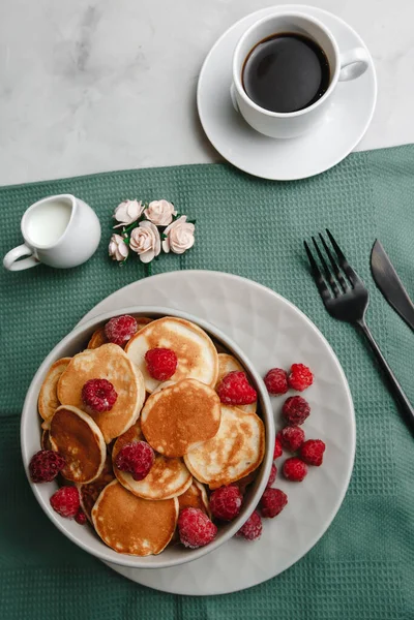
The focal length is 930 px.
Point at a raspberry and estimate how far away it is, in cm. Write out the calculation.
Location: (196, 528)
Edge pixels: (182, 510), (207, 544)
Size in the image = √((207 − 182)² + (544 − 510)²) = 42 px
Real size ≈ 2.4 cm
Distance = focal length × real size / size in the image = 930 × 2.4 / 42 = 53.1 cm
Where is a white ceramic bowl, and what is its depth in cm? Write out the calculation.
Location: (50, 488)
Edge pixels: (60, 343), (215, 548)
Size in the image = √((215 − 60)² + (548 − 343)²) = 257 px
Real size ≈ 15.5 cm
Distance = focal length × real size / size in the image = 930 × 15.5 / 257 = 56.1 cm
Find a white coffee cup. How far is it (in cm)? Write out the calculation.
Location: (318, 109)
Edge pixels: (245, 120), (331, 33)
Size in the image = √((331 − 245)² + (120 − 33)²) = 122 px
Real size ≈ 8.0 cm
Distance = focal length × real size / size in the image = 930 × 8.0 / 122 = 61.0 cm
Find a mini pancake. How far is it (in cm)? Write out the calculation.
Location: (113, 373)
Edge pixels: (79, 353), (132, 423)
Size in the image = √((132 − 79)² + (423 − 353)²) = 88 px
Real size ≈ 5.3 cm
Distance = focal length × real size / size in the image = 930 × 5.3 / 88 = 56.0 cm
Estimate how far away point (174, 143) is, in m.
0.680
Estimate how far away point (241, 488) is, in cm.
57.8
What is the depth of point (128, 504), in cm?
56.9
